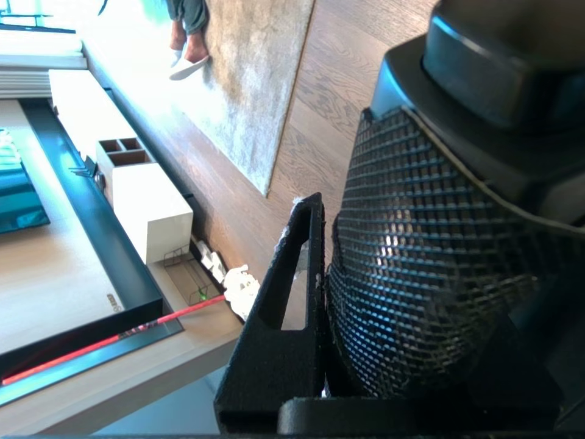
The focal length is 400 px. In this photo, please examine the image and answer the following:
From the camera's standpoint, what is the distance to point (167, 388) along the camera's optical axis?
7.722 ft

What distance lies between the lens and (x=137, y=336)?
7.957ft

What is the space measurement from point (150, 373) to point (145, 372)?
27mm

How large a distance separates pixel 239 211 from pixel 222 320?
73.1cm

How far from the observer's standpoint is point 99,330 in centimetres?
243.5

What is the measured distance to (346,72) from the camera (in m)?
1.54

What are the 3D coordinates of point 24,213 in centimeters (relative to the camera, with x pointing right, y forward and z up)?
(-184.3, 287.6, 3.9)

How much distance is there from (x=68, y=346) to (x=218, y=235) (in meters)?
1.08

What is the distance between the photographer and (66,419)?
201.6cm

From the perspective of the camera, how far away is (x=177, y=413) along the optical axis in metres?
3.25

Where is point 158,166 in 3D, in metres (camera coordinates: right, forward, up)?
(-1.025, 3.134, 0.406)

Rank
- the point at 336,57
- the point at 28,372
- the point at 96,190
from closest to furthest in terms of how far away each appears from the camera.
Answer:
1. the point at 336,57
2. the point at 28,372
3. the point at 96,190

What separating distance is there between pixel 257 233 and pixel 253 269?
260mm

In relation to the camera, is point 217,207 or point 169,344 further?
point 217,207

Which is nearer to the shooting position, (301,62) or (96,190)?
(301,62)

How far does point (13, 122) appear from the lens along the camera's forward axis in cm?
371.9

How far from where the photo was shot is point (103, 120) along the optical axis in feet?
11.58

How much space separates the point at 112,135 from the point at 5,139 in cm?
84.5

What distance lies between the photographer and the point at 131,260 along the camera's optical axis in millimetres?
2856

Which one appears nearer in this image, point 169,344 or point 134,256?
point 169,344

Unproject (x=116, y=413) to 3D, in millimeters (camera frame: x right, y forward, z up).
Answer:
(-946, 2188, -1049)

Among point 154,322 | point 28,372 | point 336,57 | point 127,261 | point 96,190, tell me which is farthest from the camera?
point 96,190

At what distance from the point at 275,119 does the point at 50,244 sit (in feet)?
6.15
